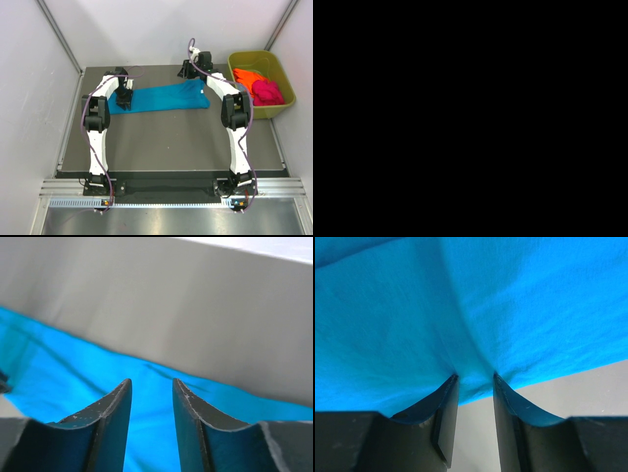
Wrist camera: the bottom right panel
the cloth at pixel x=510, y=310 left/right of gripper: Right.
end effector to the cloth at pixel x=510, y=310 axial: 1.0 cm.
